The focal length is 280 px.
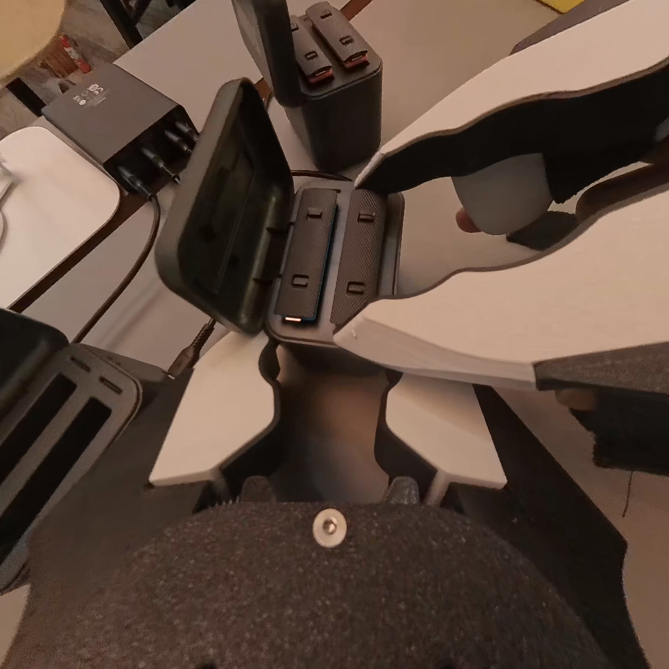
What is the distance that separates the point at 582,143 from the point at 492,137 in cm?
2.2

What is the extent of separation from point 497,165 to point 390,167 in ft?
0.112

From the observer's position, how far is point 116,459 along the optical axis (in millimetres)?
63

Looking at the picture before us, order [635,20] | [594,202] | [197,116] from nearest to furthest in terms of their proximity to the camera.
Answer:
1. [635,20]
2. [594,202]
3. [197,116]

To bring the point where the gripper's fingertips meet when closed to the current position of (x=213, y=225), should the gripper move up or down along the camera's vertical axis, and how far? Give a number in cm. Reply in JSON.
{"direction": "up", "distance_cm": 2.4}

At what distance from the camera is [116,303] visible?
0.583 feet

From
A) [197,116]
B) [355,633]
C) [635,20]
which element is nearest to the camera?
[355,633]

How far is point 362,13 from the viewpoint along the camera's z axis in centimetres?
24.8

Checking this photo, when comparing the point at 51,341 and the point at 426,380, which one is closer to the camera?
the point at 426,380

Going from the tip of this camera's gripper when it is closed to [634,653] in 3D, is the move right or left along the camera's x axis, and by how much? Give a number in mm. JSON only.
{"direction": "right", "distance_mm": 44}

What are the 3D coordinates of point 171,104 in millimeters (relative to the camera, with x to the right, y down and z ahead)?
(-113, -160, 196)

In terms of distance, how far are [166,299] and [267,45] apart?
0.139m

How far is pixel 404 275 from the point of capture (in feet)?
0.523

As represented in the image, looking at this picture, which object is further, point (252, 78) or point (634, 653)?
point (252, 78)

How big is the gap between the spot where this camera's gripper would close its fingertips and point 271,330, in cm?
4.8

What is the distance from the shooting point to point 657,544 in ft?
0.353

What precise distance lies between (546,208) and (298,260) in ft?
0.310

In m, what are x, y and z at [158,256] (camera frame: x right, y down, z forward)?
(-0.043, -0.019, 0.068)

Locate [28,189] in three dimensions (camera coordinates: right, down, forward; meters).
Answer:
(-0.239, -0.114, 0.220)

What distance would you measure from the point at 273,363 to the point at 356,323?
0.040 m

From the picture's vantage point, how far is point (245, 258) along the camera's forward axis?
0.107m

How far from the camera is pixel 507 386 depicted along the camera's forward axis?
0.201 ft

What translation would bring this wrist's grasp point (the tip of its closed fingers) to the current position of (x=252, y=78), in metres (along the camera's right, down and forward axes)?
(-0.069, -0.207, 0.094)

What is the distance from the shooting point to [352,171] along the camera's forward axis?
0.621 feet

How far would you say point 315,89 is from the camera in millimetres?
146

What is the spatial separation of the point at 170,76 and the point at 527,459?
37.6 cm

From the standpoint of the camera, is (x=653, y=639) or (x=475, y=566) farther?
(x=653, y=639)
